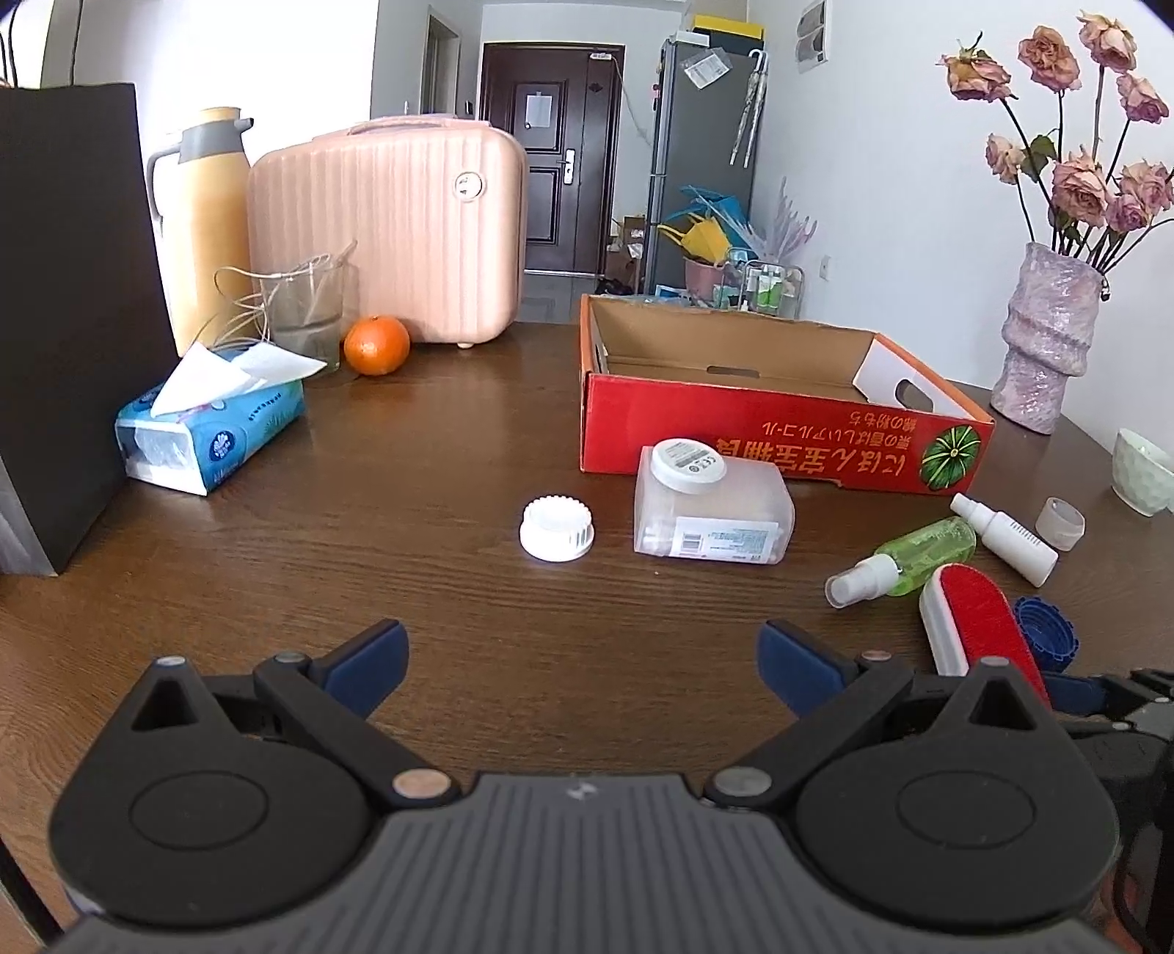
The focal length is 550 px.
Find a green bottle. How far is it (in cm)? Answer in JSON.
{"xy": [907, 561], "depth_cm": 26.5}
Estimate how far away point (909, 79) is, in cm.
101.2
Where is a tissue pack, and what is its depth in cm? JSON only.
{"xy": [193, 448], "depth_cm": 29.1}
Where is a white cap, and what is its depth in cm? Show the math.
Location: (556, 531)
Endpoints: (519, 529), (593, 529)
Apparent size = 593 − 519 = 74 px
Real size ≈ 4.0 cm
Depth = focal length × real size / apparent size = 550 × 4.0 / 74 = 29.7 cm
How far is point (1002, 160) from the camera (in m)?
0.448
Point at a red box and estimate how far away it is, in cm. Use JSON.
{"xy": [743, 365], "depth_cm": 55.6}
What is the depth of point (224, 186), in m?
0.458
